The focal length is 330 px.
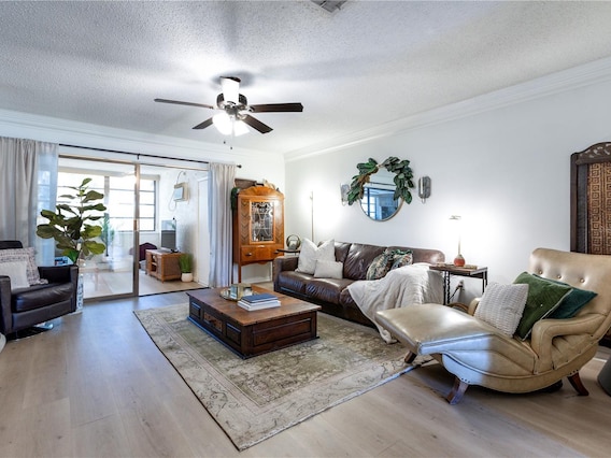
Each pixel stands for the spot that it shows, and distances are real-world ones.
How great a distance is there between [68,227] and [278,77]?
126 inches

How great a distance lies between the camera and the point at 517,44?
2.59 metres

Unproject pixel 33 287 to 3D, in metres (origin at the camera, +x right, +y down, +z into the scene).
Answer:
(-2.84, 0.61, 3.29)

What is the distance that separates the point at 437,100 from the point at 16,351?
4909 millimetres

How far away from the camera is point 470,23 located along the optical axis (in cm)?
229

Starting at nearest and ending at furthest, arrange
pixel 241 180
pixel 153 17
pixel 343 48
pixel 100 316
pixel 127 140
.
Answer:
pixel 153 17
pixel 343 48
pixel 100 316
pixel 127 140
pixel 241 180

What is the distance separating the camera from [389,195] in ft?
15.1

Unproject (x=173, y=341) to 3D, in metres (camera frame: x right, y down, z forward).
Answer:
(-1.28, 1.09, 3.09)

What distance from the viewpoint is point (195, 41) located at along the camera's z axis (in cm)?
240

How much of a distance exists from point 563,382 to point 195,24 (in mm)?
3703

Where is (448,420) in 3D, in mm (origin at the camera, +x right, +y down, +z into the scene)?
(843, 1142, 1973)

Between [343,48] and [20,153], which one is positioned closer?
[343,48]

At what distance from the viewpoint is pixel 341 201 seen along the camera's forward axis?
5.38 meters

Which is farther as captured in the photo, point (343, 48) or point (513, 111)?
point (513, 111)

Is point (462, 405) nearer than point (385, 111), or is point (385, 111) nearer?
point (462, 405)

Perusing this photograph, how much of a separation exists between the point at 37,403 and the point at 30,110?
142 inches

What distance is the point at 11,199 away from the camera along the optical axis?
3.90 metres

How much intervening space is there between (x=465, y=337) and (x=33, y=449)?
96.9 inches

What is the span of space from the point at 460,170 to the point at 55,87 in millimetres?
4483

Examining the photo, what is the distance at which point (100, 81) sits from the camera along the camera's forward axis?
3.09 meters

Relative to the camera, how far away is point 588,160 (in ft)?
9.75

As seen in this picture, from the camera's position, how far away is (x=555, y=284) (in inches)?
91.8

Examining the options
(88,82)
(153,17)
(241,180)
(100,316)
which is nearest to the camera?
(153,17)
